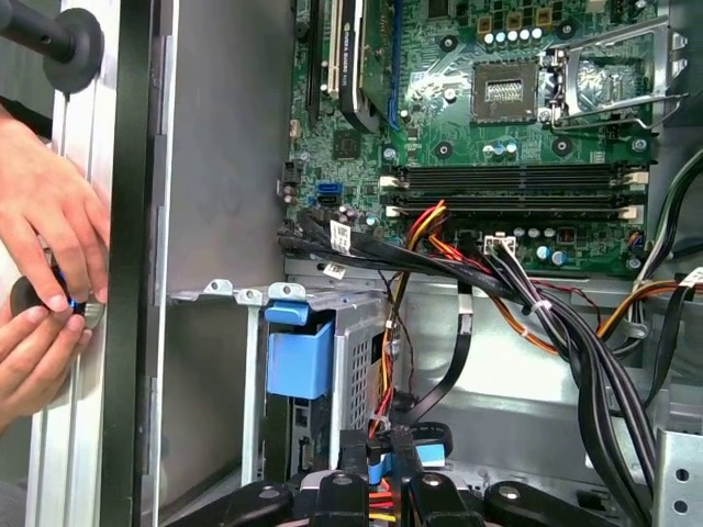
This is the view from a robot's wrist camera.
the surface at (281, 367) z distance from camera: 0.183 m
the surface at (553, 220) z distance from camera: 0.275 m
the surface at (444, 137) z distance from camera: 0.301 m
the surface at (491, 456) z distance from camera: 0.307 m
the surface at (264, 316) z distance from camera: 0.194 m
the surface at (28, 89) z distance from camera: 1.508 m
